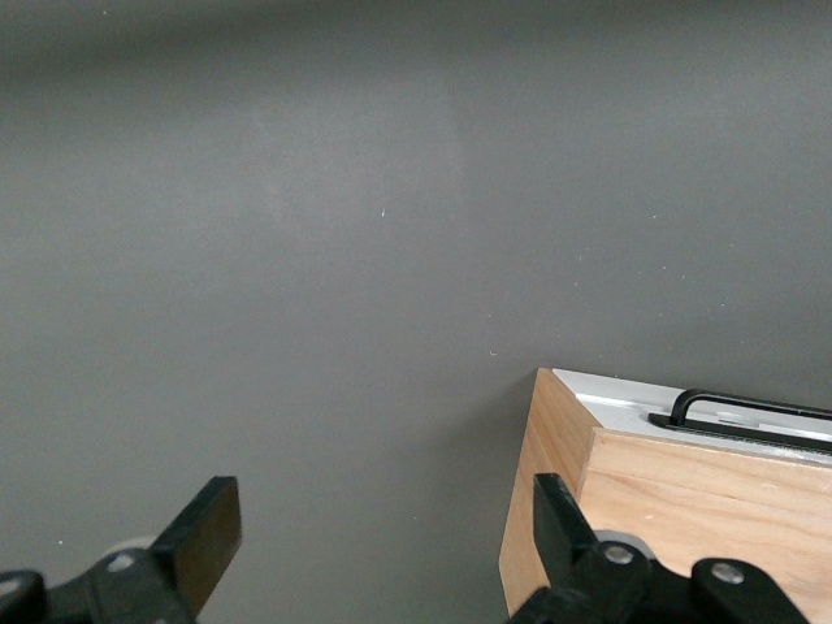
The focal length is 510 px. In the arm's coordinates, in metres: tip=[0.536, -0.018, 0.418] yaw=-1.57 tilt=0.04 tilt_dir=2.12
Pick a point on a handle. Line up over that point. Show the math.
Handle: at (689, 397)
Spot straight below the gripper: (423, 331)
Error right in the image ≈ 0.237 m
Error up in the image ≈ -0.040 m
Image right, in the arm's axes = (cos(yaw), sin(yaw)) = (cos(-1.57), sin(-1.57)) = (0.001, -1.000)
Image up, in the arm's axes = (-sin(yaw), cos(yaw)) = (1.000, 0.001)
Move = error right × image right + error up × image up = 0.237 × (0.001, -1.000) + (-0.040) × (1.000, 0.001) = (-0.040, -0.237) m
New position = tip + move = (0.536, -0.018) + (-0.040, -0.237) = (0.496, -0.255) m
Distance to move = √((-0.040)² + (-0.237)²) = 0.240 m
Already lined up (within 0.02 m)? 0.240 ≥ 0.02, so no
